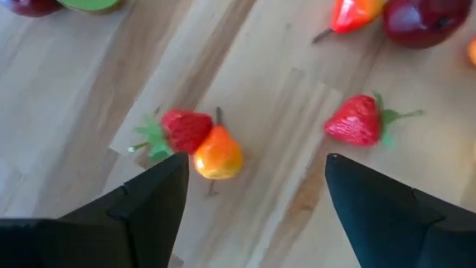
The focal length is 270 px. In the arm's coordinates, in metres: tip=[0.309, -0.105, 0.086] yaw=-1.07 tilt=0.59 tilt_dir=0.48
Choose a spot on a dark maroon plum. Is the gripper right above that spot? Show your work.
Dark maroon plum: at (429, 4)
Spot straight below the gripper: (245, 175)
Gap right in the picture ≈ 0.104 m
Gap up in the picture ≈ 0.094 m
Picture right, in the arm's axes = (cos(yaw), sin(yaw)) = (cos(-1.07), sin(-1.07)) = (0.480, -0.877)
Picture up, in the arm's axes = (-sin(yaw), cos(yaw)) = (0.877, 0.480)
Move = gap right × picture right + gap up × picture up = 0.104 × (0.480, -0.877) + 0.094 × (0.877, 0.480) = (0.132, -0.046) m
New position = tip + move = (0.309, -0.105) + (0.132, -0.046) = (0.441, -0.151) m
Distance to move = √(0.132² + (-0.046)²) = 0.140 m
Lined up (within 0.02 m)? 0.140 ≥ 0.02, so no
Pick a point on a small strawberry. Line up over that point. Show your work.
Small strawberry: at (182, 129)
Spot straight below the gripper: (245, 175)
Gap right in the picture ≈ -0.041 m
Gap up in the picture ≈ 0.027 m
Picture right, in the arm's axes = (cos(yaw), sin(yaw)) = (cos(-1.07), sin(-1.07)) = (0.480, -0.877)
Picture up, in the arm's axes = (-sin(yaw), cos(yaw)) = (0.877, 0.480)
Move = gap right × picture right + gap up × picture up = -0.041 × (0.480, -0.877) + 0.027 × (0.877, 0.480) = (0.004, 0.049) m
New position = tip + move = (0.309, -0.105) + (0.004, 0.049) = (0.313, -0.056) m
Distance to move = √(0.004² + 0.049²) = 0.049 m
Already lined up (within 0.02 m)? 0.049 ≥ 0.02, so no
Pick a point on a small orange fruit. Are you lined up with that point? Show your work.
Small orange fruit: at (218, 155)
Spot straight below the gripper: (245, 175)
Gap right in the picture ≈ -0.018 m
Gap up in the picture ≈ 0.011 m
Picture right, in the arm's axes = (cos(yaw), sin(yaw)) = (cos(-1.07), sin(-1.07)) = (0.480, -0.877)
Picture up, in the arm's axes = (-sin(yaw), cos(yaw)) = (0.877, 0.480)
Move = gap right × picture right + gap up × picture up = -0.018 × (0.480, -0.877) + 0.011 × (0.877, 0.480) = (0.001, 0.021) m
New position = tip + move = (0.309, -0.105) + (0.001, 0.021) = (0.310, -0.084) m
Distance to move = √(0.001² + 0.021²) = 0.021 m
Lined up (within 0.02 m)? 0.021 ≥ 0.02, so no
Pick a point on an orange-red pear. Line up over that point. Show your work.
Orange-red pear: at (354, 4)
Spot straight below the gripper: (245, 175)
Gap right in the picture ≈ 0.071 m
Gap up in the picture ≈ 0.108 m
Picture right, in the arm's axes = (cos(yaw), sin(yaw)) = (cos(-1.07), sin(-1.07)) = (0.480, -0.877)
Picture up, in the arm's axes = (-sin(yaw), cos(yaw)) = (0.877, 0.480)
Move = gap right × picture right + gap up × picture up = 0.071 × (0.480, -0.877) + 0.108 × (0.877, 0.480) = (0.129, -0.010) m
New position = tip + move = (0.309, -0.105) + (0.129, -0.010) = (0.438, -0.115) m
Distance to move = √(0.129² + (-0.010)²) = 0.129 m
Already lined up (within 0.02 m)? 0.129 ≥ 0.02, so no
